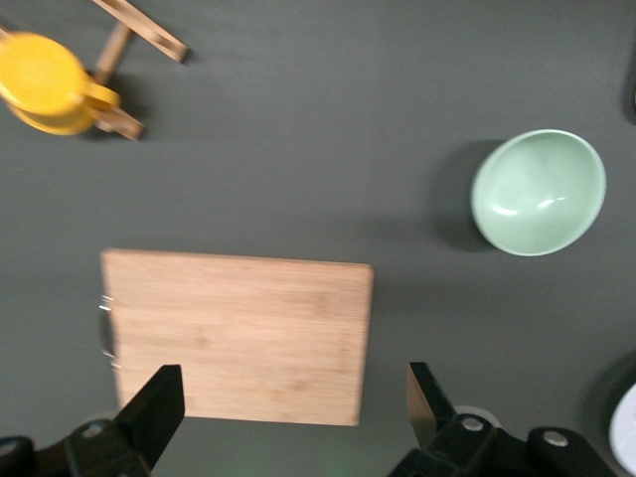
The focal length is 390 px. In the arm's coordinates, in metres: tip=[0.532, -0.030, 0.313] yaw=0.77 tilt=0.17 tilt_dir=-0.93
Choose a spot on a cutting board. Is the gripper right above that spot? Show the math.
Cutting board: at (265, 335)
Going straight down, the gripper lands at: (318, 226)
Gap right in the picture ≈ -0.071 m
Gap up in the picture ≈ -0.142 m
Picture right, in the arm's axes = (cos(yaw), sin(yaw)) = (cos(0.77), sin(0.77)) = (0.718, 0.696)
Picture up, in the arm's axes = (-sin(yaw), cos(yaw)) = (-0.696, 0.718)
Move = gap right × picture right + gap up × picture up = -0.071 × (0.718, 0.696) + (-0.142) × (-0.696, 0.718) = (0.048, -0.151) m
New position = tip + move = (0.532, -0.030) + (0.048, -0.151) = (0.580, -0.181) m
Length of the move = √(0.048² + (-0.151)²) = 0.158 m
Lined up (within 0.02 m)? 0.158 ≥ 0.02, so no
